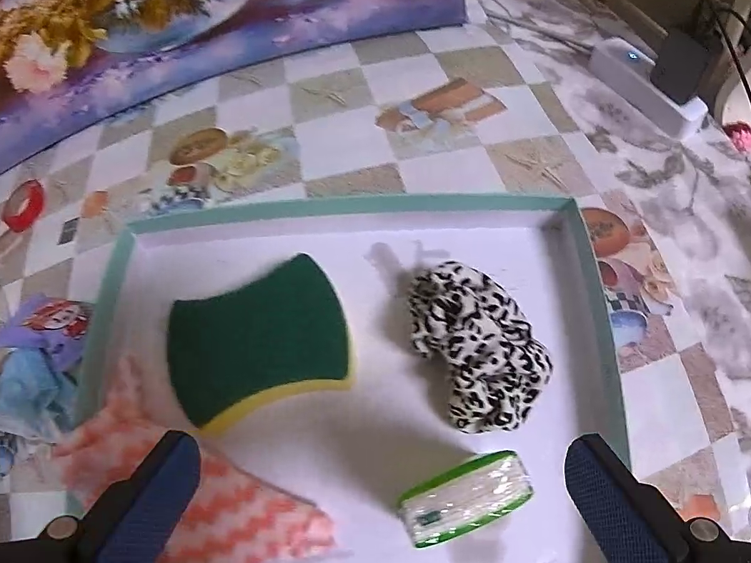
Consider two claims. First: the green sponge is farther from the lens than the wrapped roll. Second: the wrapped roll is farther from the lens than the green sponge. Which one is wrong, the second claim or the first claim? the second claim
Swinging the camera to the right, is the green sponge lost from view later or earlier than the middle of the current shot? earlier
Tracing a straight line with your finger from the wrapped roll toward the green sponge, do you move right or left? left
Subtracting the camera distance of the green sponge from that of the wrapped roll, is the result positive or negative? negative
Is a small rightward camera yaw a good way to centre the pink striped cloth at (229, 517)? no
